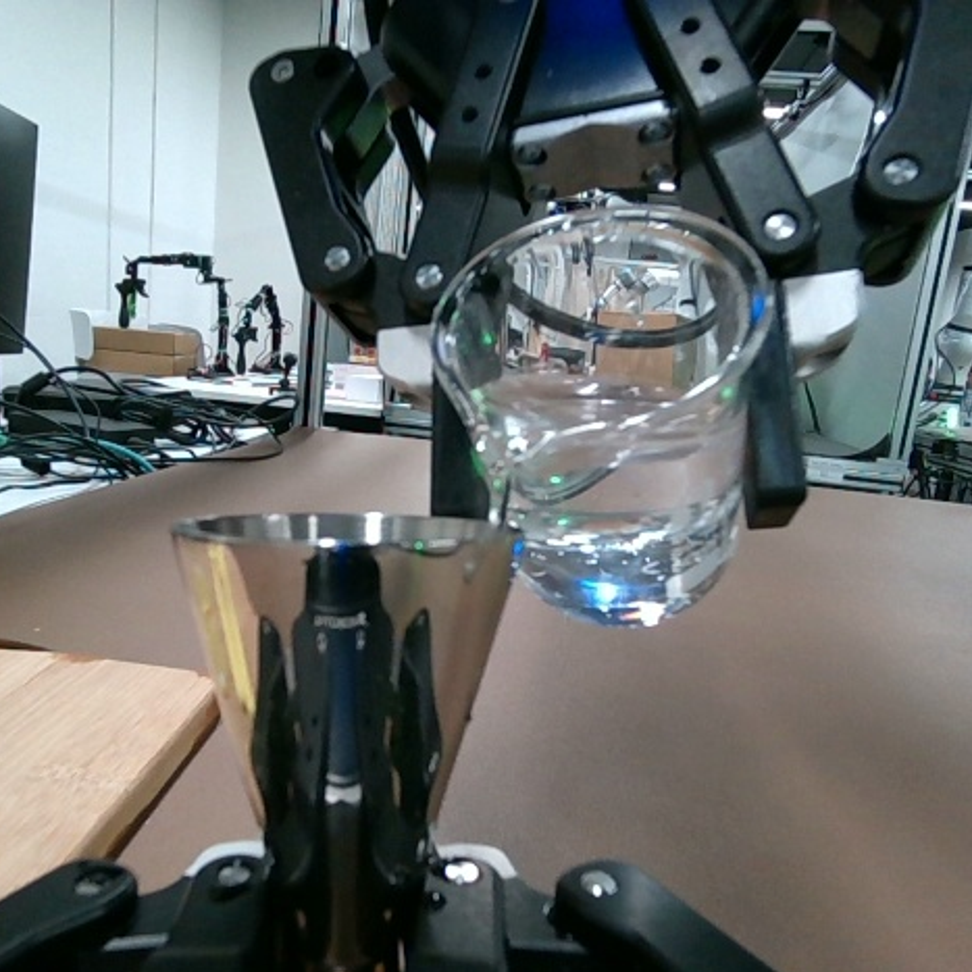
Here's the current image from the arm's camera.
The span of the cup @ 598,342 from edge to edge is 5.7 centimetres.
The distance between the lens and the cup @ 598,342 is 14.7 centimetres.
